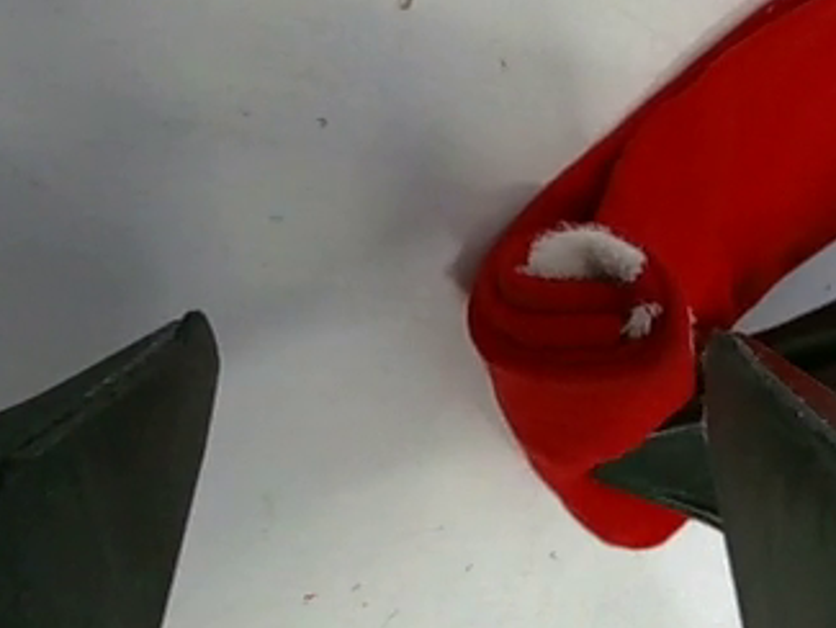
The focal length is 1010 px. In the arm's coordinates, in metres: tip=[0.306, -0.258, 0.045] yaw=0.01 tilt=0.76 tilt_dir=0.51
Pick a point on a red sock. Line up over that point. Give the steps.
Red sock: pixel (762, 155)
Spot straight below the gripper: (335, 249)
Error right in the image ~ 0.099 m
Error up in the image ~ -0.008 m, ignoring height (the point only appears above the landing spot because of the viewpoint)
Image right, in the arm's axes = (cos(yaw), sin(yaw)) = (cos(0.01), sin(0.01)) = (1.000, 0.010)
Image up, in the arm's axes = (-sin(yaw), cos(yaw)) = (-0.010, 1.000)
Move = error right * image right + error up * image up = 0.099 * (1.000, 0.010) + (-0.008) * (-0.010, 1.000) = (0.099, -0.007) m
Goal = tip + move = (0.306, -0.258) + (0.099, -0.007) = (0.405, -0.265) m
Distance to move = sqrt(0.099**2 + (-0.007)**2) = 0.099 m
Lined up before the move (within 0.02 m)? 0.099 >= 0.02, so no
